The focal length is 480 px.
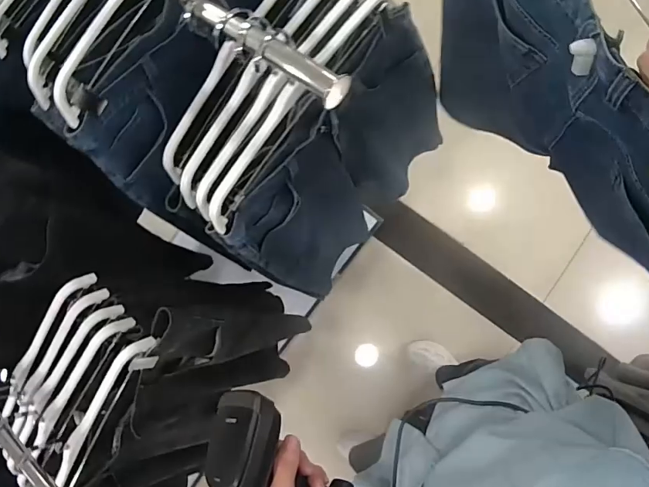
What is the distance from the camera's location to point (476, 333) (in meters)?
1.465

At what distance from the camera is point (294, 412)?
1.694 metres

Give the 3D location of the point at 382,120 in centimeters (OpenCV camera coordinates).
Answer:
(9.3, -20.6, 77.9)

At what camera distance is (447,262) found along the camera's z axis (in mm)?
1520

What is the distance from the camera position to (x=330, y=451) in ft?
5.006

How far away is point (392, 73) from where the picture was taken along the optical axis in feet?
2.233

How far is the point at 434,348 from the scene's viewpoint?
5.011 feet

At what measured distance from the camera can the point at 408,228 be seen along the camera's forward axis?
158.1 cm

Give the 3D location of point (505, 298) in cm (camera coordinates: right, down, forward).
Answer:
(57.5, 17.8, 144.1)

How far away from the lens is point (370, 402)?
1617 millimetres

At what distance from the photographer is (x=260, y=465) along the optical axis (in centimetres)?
35.4
